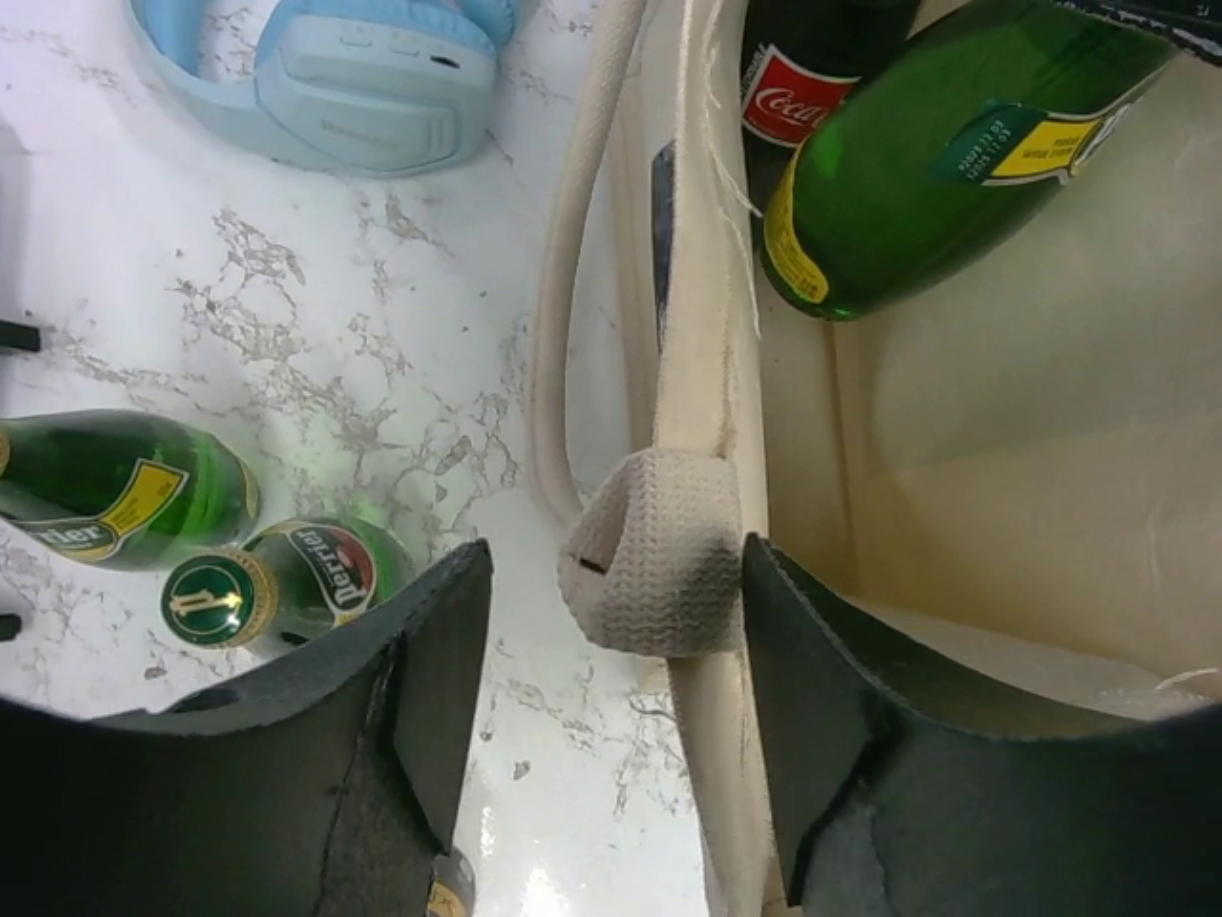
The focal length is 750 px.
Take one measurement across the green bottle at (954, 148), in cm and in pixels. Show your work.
Real span ≈ 5.9 cm
Edge pixels: (884, 74), (1024, 221)
Span in pixels = √((1024 − 884)² + (221 − 74)²) = 203 px
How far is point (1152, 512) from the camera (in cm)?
20.6
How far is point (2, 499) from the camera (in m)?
0.232
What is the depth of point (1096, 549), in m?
0.220
